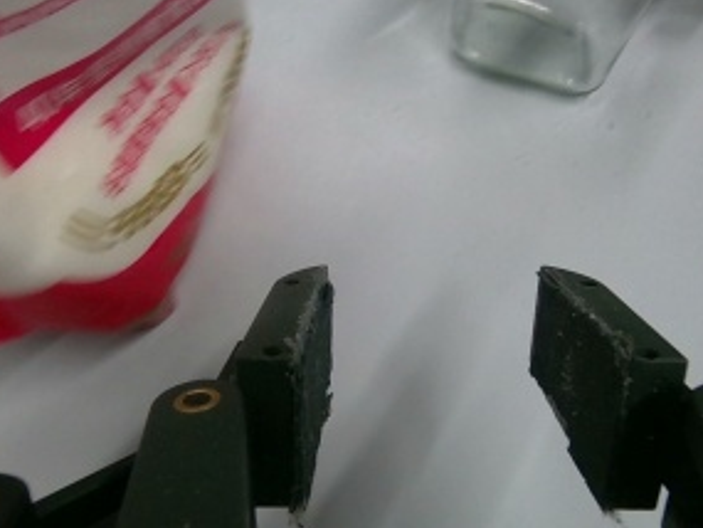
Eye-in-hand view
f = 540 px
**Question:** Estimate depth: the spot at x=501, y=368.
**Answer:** About 15.8 cm.

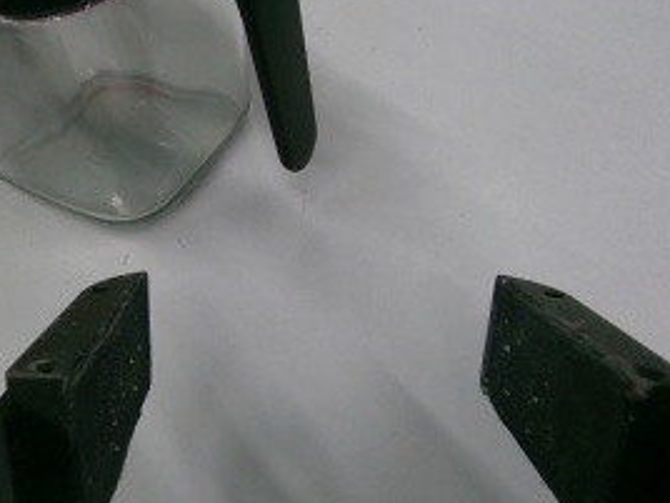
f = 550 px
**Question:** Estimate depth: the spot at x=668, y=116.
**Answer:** About 18.7 cm.

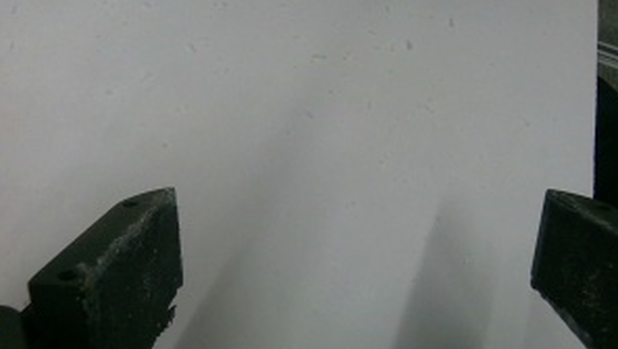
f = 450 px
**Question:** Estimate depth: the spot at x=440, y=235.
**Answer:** About 13.0 cm.

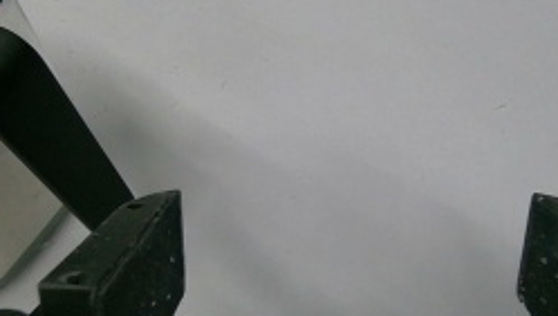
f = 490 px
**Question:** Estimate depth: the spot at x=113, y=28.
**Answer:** About 24.0 cm.

